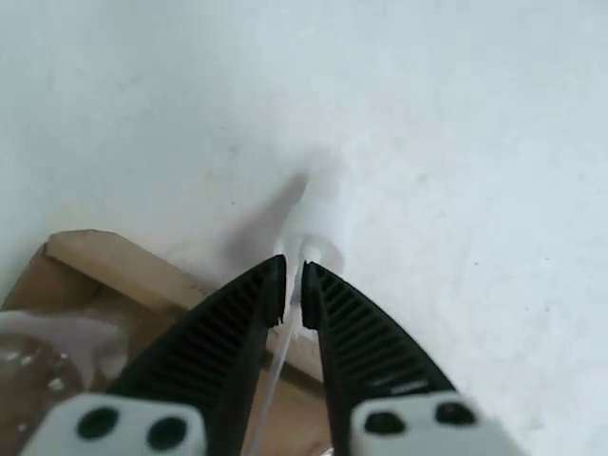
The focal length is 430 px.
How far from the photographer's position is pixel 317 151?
0.177 metres

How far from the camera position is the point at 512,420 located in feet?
0.571

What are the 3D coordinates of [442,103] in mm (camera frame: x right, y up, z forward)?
(60, 50, 182)

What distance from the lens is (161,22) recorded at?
180 mm

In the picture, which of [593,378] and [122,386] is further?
[593,378]

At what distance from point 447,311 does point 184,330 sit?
4.56 inches

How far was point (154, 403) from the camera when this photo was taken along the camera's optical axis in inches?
3.04

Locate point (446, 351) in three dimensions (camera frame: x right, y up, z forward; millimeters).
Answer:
(59, -52, 174)

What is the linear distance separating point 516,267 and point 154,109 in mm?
163

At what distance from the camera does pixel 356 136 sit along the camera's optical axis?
178 mm

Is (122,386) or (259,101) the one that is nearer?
(122,386)

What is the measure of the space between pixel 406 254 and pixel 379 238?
0.013m

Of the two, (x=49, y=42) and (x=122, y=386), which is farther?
(x=49, y=42)

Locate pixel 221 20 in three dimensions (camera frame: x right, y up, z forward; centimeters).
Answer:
(-3.2, 8.5, 18.1)

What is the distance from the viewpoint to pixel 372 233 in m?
0.175

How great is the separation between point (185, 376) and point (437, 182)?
13.1cm

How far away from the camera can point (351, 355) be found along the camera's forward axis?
0.095 metres

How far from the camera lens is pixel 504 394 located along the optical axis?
0.175 m

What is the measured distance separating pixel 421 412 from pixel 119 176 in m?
0.144

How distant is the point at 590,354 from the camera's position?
0.585 feet

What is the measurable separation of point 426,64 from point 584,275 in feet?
0.364
